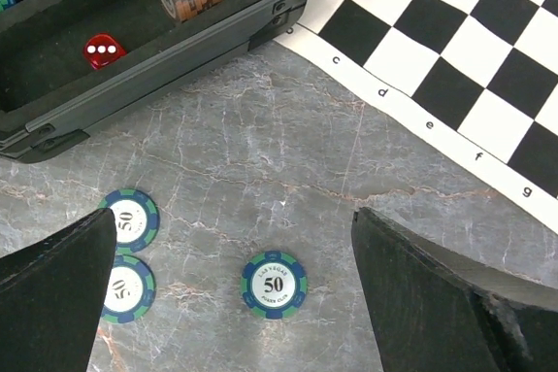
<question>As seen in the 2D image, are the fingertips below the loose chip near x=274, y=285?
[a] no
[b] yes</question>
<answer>a</answer>
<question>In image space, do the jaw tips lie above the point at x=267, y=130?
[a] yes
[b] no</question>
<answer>b</answer>
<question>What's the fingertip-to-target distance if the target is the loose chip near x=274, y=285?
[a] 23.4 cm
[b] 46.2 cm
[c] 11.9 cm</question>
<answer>c</answer>
